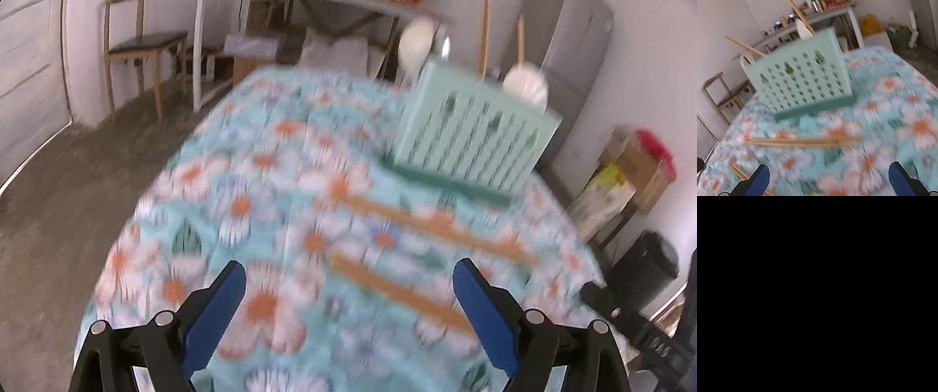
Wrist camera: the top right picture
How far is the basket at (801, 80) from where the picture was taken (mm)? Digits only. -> 270
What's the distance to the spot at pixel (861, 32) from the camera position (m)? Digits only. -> 1.755
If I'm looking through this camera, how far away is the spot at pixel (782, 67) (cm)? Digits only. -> 26.0
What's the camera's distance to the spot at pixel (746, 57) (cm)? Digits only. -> 28.2
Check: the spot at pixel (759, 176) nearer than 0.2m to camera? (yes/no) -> yes
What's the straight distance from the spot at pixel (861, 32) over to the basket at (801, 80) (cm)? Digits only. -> 180.3
